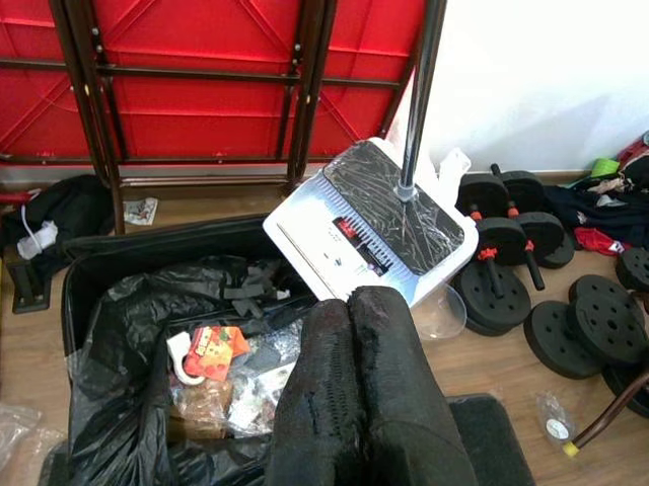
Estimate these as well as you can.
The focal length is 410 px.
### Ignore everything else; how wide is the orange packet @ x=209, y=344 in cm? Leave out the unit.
7.8

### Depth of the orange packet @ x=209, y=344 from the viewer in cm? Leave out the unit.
70.3

